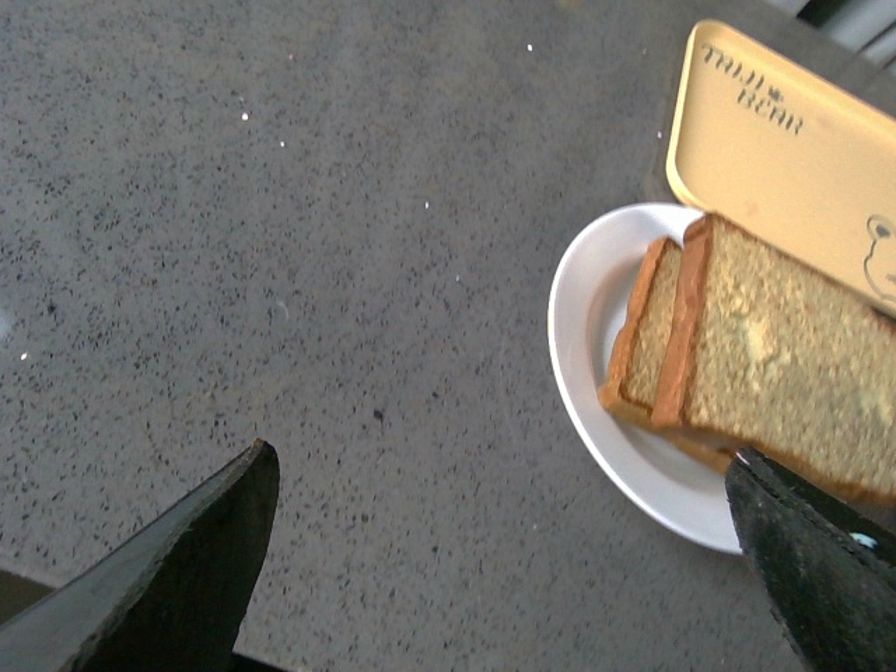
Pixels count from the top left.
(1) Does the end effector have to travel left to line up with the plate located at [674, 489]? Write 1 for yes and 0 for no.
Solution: 0
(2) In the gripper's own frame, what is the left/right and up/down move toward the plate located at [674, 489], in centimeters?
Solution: Move the gripper 10.1 cm right and 12.8 cm down.
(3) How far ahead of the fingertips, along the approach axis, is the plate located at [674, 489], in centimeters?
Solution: 12.1 cm or so.
